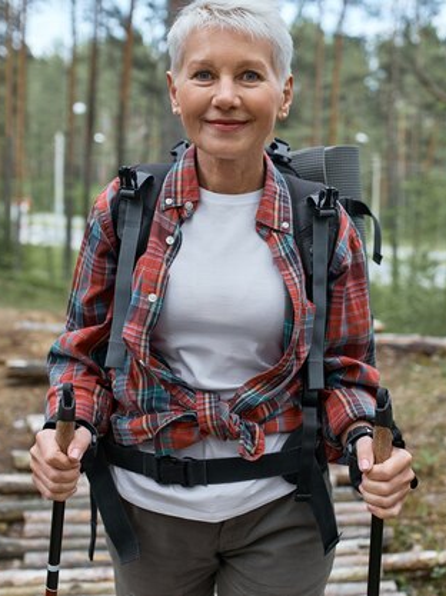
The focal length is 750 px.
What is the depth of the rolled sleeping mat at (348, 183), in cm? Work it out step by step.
Edges: (358, 147), (359, 233)
Real size ~ 25.0 cm
Size in the image = sqrt((359 - 358)**2 + (233 - 147)**2) = 86 px
Depth = focal length * real size / size in the image = 750 * 25.0 / 86 = 218.0 cm
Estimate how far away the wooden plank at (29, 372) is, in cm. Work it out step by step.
Edges: (5, 370), (48, 371)
Real size ~ 38.1 cm
Size in the image = sqrt((48 - 5)**2 + (371 - 370)**2) = 43 px
Depth = focal length * real size / size in the image = 750 * 38.1 / 43 = 664.5 cm
